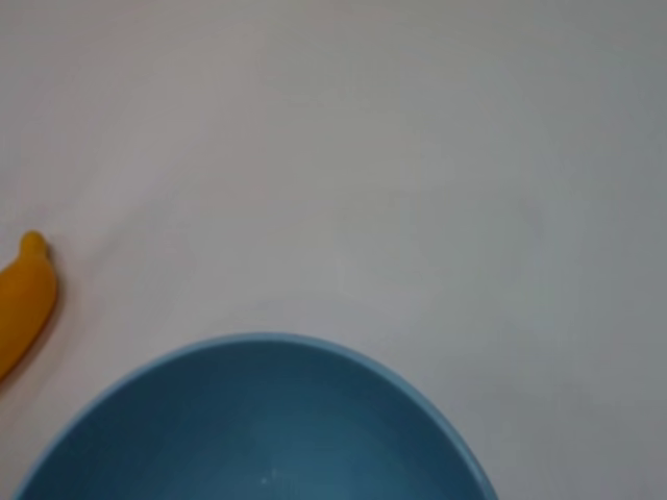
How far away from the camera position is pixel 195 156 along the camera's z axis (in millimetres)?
386

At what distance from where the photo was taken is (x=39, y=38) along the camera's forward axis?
19.71 inches

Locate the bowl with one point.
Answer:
[262,427]

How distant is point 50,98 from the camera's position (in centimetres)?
45.2

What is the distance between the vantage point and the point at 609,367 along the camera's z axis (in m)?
0.27

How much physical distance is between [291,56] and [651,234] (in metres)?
0.25

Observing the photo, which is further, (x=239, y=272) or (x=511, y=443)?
(x=239, y=272)

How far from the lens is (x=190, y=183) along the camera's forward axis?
0.37 metres

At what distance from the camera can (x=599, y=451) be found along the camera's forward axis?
0.816ft

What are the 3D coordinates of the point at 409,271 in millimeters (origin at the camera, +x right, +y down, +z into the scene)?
(34, 10, 310)

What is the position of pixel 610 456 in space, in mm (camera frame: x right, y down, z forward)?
(104, 80, 247)

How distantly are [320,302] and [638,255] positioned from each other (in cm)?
14.9

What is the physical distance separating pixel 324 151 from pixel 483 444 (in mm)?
187

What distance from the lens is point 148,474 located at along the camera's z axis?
0.775 ft

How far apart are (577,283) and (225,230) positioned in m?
0.18

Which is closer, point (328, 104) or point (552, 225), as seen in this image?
point (552, 225)

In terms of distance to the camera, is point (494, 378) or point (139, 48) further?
point (139, 48)

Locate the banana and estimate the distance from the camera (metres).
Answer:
(23, 306), 0.329 metres

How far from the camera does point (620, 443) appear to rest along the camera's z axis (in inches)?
9.80
